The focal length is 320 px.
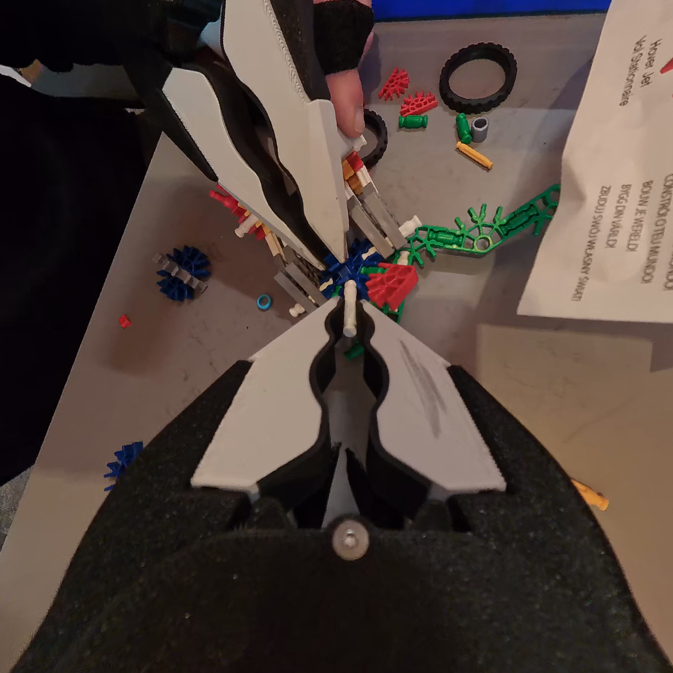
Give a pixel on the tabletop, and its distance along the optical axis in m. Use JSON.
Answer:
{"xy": [508, 388], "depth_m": 0.153}

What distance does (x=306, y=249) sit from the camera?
6.00 inches

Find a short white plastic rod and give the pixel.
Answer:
(349, 305)

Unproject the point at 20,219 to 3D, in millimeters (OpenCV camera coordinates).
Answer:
(-208, -78, 222)

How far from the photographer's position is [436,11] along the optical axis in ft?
0.669

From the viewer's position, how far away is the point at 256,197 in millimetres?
146

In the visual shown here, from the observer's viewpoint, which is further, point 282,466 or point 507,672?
point 282,466

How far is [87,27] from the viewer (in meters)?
0.243

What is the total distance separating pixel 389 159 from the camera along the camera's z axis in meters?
0.198

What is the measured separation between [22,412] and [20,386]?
22 millimetres

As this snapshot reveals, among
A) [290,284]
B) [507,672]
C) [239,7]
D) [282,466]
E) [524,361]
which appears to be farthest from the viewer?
[290,284]

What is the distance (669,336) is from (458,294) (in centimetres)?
9.4

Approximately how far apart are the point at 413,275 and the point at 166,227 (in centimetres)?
19.2

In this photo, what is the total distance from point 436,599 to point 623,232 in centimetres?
8.3

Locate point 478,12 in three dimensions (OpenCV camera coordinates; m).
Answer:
(0.090, -0.205, 0.197)

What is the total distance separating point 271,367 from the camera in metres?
0.095

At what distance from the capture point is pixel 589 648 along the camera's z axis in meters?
0.039

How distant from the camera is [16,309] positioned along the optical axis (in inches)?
8.68

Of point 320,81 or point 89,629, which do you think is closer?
point 89,629
